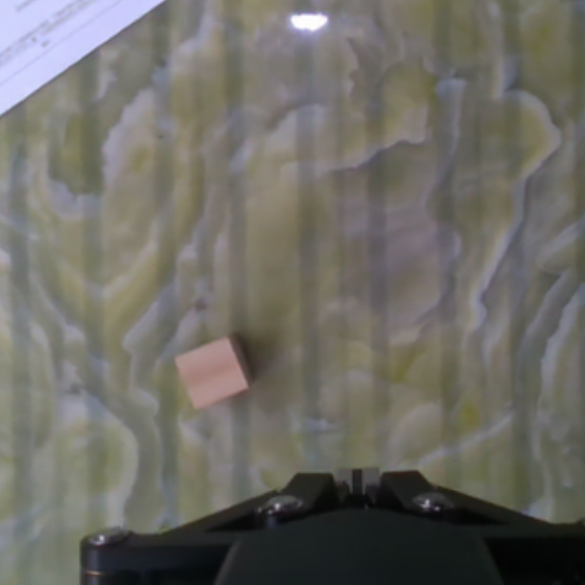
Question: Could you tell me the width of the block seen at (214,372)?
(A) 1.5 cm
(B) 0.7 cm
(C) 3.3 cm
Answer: (C) 3.3 cm

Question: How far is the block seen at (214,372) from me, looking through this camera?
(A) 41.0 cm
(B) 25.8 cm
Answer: (A) 41.0 cm

